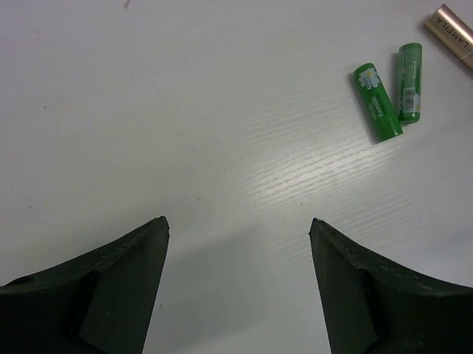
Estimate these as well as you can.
With the gripper as reference, the gold tube at pixel (445, 24) sits to the right.
For the fingers to line up with the green tube at pixel (384, 119), the hand should shift 12.1 centimeters to the right.
Measured along the approach axis, the fingertips are short of the gold tube at pixel (445, 24) by 20.1 centimeters.
